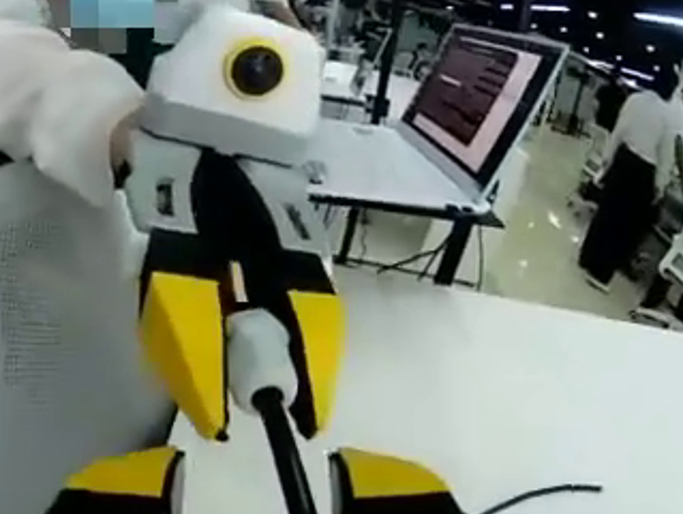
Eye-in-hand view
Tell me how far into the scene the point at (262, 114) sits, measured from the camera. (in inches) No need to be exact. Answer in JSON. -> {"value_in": 7}
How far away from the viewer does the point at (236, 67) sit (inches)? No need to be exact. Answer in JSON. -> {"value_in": 7}
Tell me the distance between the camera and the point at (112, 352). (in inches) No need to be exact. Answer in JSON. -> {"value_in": 12}
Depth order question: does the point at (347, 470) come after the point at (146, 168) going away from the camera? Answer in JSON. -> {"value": false}
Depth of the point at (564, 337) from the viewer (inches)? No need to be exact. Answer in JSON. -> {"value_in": 25}
